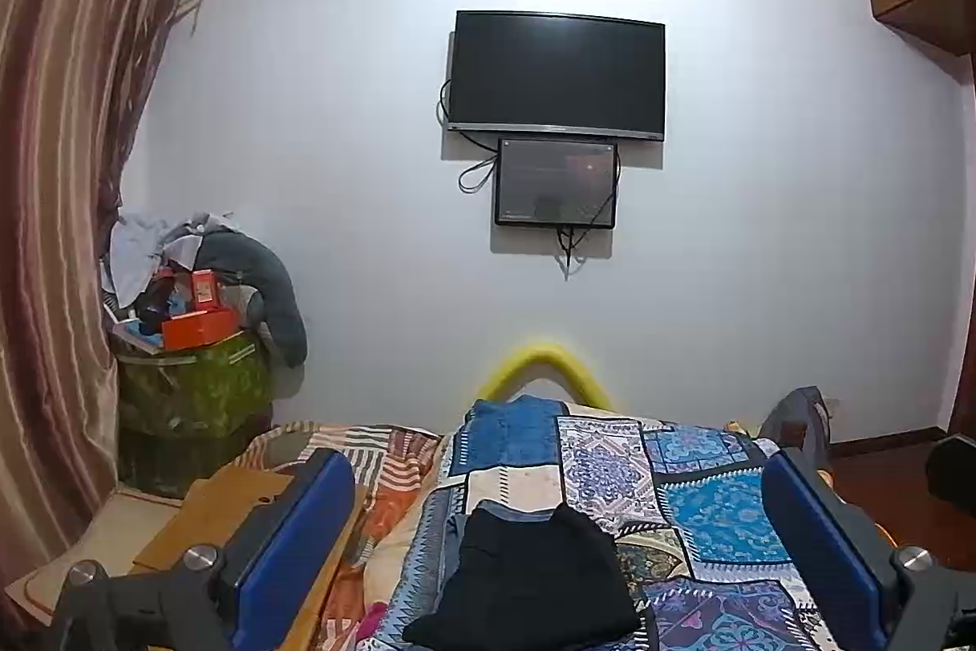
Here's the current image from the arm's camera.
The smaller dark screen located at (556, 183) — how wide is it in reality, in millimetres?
385 millimetres
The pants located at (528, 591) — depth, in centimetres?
That's 51.1 centimetres.
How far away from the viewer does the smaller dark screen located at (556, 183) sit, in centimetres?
Maybe 157.6 centimetres.
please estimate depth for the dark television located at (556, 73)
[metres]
Its depth is about 1.500 metres.
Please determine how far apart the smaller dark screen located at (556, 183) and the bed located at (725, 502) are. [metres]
approx 1.142 metres
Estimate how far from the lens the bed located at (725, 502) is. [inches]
Maybe 29.8 inches.
